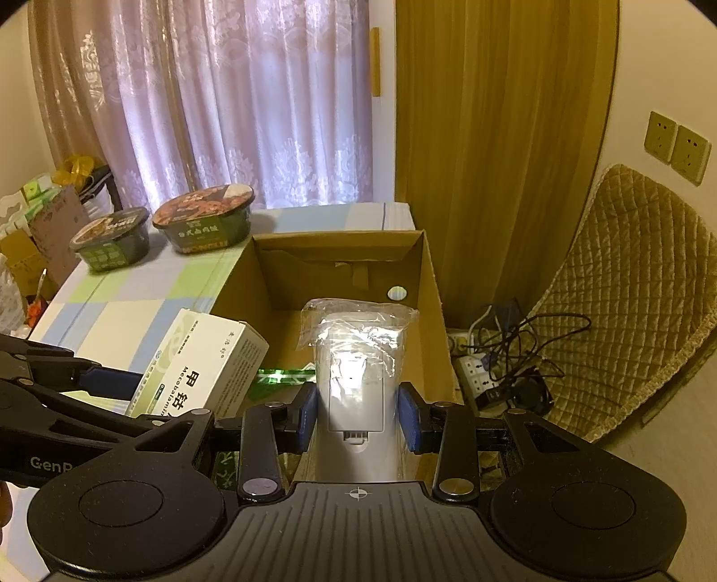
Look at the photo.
**Question:** Is the camera closer to the point at x=530, y=383 than to the point at x=337, y=100? Yes or no?
**Answer:** yes

**Question:** In this picture, how far from the camera is the point at x=409, y=207 in millimeters? No need to be exact.
**Answer:** Close to 722 mm.

**Question:** how far apart the point at x=337, y=100 and the point at x=513, y=241
Answer in millimeters. No need to be exact.
**Answer:** Estimated: 996 mm.

**Question:** What's the straight distance from the point at x=97, y=159 over to the point at x=490, y=159 in millimeters? No need to be exact.
**Answer:** Approximately 1851 mm.

**Question:** Quick one: depth of the point at x=513, y=241 in millimeters? No need to be exact.
**Answer:** Looks like 787 mm.

